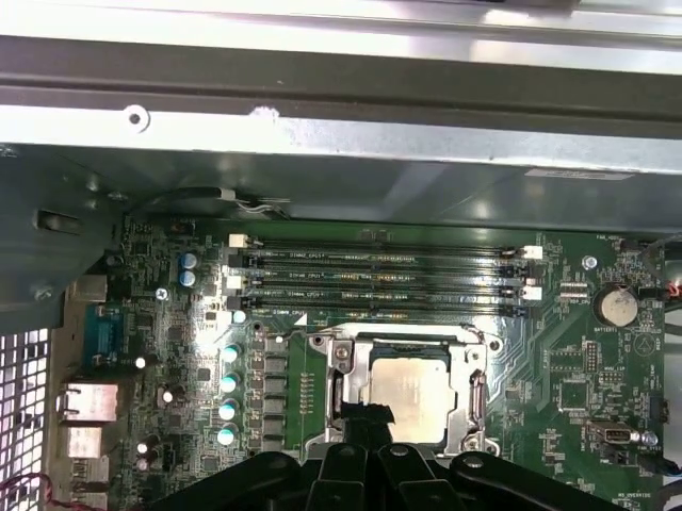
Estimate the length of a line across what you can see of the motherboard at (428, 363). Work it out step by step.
Real span: about 30.7 cm
Opposite edges: (83, 363), (662, 364)
Apparent span = sqrt((662 - 83)^2 + (364 - 363)^2) = 579 px
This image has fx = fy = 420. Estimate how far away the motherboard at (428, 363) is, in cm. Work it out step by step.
Depth = focal length * real span / apparent span = 420 * 30.7 / 579 = 22.3 cm
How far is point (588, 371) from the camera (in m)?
0.229
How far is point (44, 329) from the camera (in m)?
0.179
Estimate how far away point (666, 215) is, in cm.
18.1
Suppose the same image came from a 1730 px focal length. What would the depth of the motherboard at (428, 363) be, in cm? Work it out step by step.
Depth = focal length * real span / apparent span = 1730 * 30.7 / 579 = 91.7 cm
